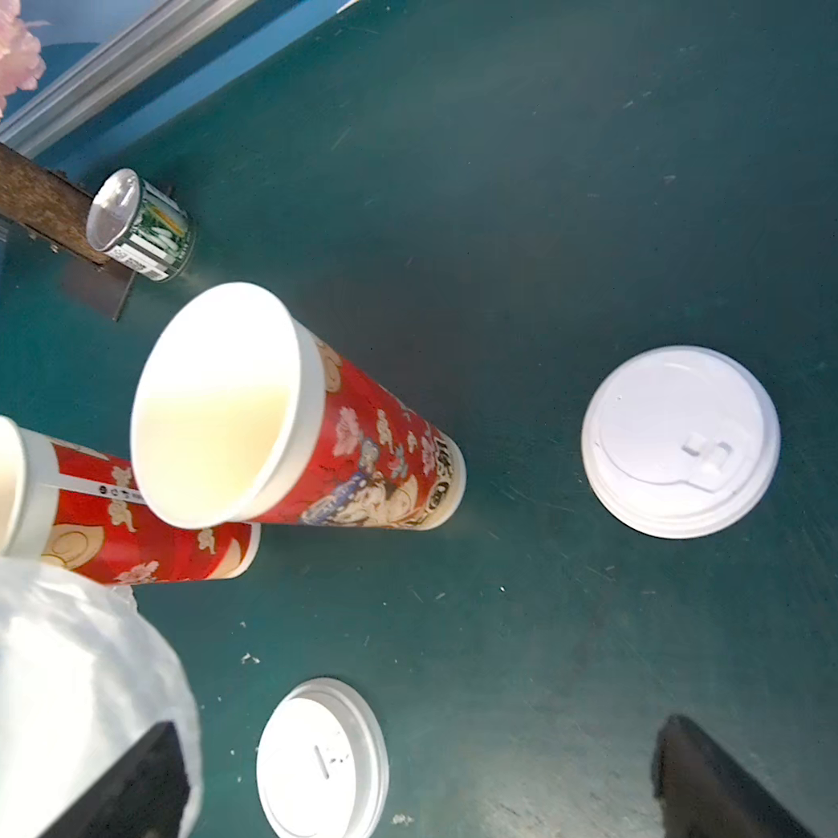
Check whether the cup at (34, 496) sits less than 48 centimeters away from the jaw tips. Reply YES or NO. YES
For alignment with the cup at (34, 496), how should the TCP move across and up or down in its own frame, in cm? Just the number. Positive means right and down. (-18.4, 4.8)
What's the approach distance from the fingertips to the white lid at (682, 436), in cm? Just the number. 17.6
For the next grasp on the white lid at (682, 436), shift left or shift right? right
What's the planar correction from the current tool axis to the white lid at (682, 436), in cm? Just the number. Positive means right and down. (13.2, 2.2)
